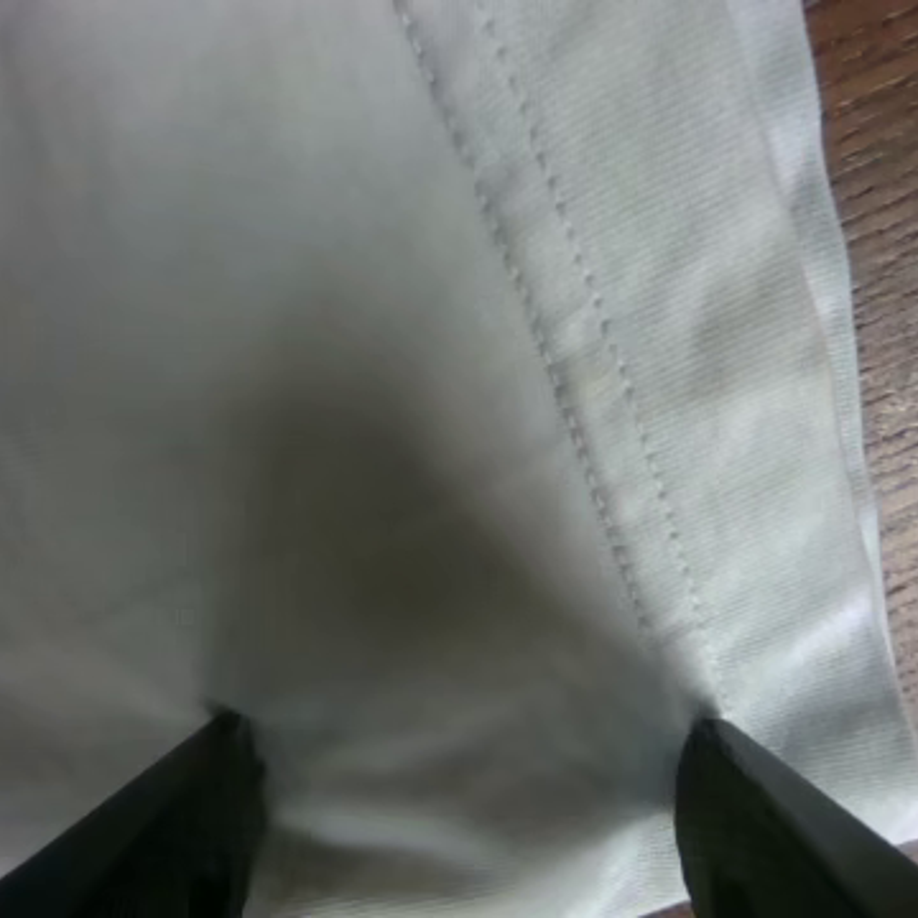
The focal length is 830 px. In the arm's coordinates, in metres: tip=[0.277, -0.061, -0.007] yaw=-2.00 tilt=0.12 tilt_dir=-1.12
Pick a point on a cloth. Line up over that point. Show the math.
Cloth: pixel (256, 340)
Where the gripper would land: (464, 756)
Gap right in the image ≈ -0.020 m
Gap up in the image ≈ 0.048 m
Image right, in the arm's axes = (cos(yaw), sin(yaw)) = (cos(-2.00), sin(-2.00)) = (-0.416, -0.909)
Image up, in the arm's axes = (-sin(yaw), cos(yaw)) = (0.909, -0.416)
Move = gap right × image right + gap up × image up = -0.020 × (-0.416, -0.909) + 0.048 × (0.909, -0.416) = (0.052, -0.002) m
Goal = tip + move = (0.277, -0.061) + (0.052, -0.002) = (0.329, -0.063) m
Length of the move = √(0.052² + (-0.002)²) = 0.052 m
Lined up already (within 0.02 m)? 0.052 ≥ 0.02, so no
